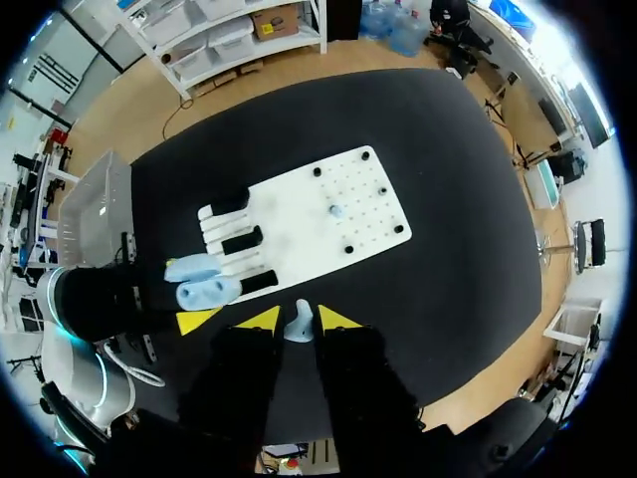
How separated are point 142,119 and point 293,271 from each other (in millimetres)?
2060

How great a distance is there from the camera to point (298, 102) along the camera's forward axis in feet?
1.081

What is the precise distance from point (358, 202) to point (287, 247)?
0.395 ft

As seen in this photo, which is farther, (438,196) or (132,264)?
(438,196)

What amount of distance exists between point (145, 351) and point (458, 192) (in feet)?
1.605

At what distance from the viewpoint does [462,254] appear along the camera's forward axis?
280 mm

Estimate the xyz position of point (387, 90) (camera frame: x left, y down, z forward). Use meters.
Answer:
(-0.160, -0.280, 0.322)

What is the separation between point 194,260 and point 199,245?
19.9cm

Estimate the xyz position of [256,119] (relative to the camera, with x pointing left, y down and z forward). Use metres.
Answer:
(0.089, -0.203, 0.331)

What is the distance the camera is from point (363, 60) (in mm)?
1173

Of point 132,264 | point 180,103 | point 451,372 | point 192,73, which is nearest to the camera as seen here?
point 132,264

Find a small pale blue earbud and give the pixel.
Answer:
(300, 326)

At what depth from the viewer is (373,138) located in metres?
0.311

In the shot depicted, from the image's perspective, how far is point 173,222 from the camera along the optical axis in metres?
0.317

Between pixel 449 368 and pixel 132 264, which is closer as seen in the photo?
pixel 132 264

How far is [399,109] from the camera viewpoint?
1.036 feet

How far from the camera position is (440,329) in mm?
268

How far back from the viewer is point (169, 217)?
318mm
